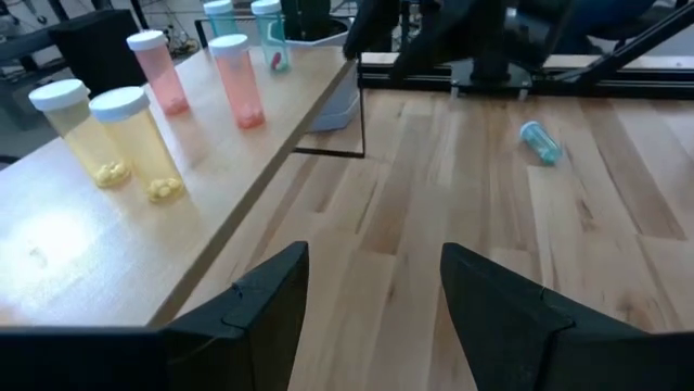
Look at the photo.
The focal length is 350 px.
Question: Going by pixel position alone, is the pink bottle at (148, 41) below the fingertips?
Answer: no

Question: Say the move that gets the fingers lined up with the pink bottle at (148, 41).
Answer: 16.2 cm to the left; 7.7 cm up

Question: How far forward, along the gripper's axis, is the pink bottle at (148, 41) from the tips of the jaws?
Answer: 18.8 cm

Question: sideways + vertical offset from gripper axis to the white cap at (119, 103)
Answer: 12.2 cm to the left; 4.1 cm up

